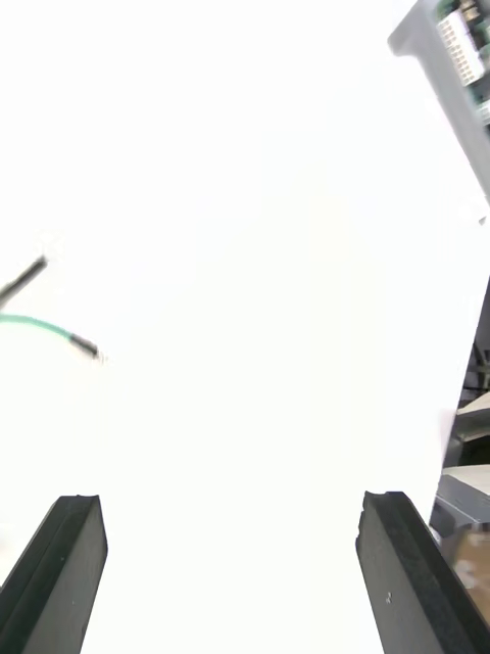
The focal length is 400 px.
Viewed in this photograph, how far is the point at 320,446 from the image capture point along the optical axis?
364mm

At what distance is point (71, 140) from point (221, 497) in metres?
0.266

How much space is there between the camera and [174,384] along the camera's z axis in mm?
281

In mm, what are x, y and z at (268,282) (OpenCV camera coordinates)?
(24, -38, 353)

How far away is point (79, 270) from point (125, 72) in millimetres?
158

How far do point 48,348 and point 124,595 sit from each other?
155mm

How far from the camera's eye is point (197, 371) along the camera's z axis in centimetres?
29.4

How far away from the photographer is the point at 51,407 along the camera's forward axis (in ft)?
0.754

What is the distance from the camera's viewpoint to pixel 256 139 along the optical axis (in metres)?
0.366

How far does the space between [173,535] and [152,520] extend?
1.9 centimetres

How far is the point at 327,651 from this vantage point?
335 mm

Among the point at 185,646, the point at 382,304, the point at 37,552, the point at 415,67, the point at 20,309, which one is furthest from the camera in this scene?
the point at 382,304

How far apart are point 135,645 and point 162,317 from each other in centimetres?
20.4

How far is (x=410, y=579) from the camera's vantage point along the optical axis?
0.084m

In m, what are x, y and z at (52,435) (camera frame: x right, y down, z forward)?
(-0.108, 0.063, 0.228)

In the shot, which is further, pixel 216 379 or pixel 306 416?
pixel 306 416

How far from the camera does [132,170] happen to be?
28.4 centimetres

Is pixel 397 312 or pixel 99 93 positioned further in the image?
pixel 397 312

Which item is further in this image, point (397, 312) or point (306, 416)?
point (397, 312)

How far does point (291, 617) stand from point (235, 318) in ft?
0.799

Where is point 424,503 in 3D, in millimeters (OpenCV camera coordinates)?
(211, 206, 459)

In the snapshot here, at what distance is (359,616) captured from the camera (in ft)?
1.201

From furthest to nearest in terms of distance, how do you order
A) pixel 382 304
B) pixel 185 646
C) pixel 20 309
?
pixel 382 304 > pixel 185 646 > pixel 20 309
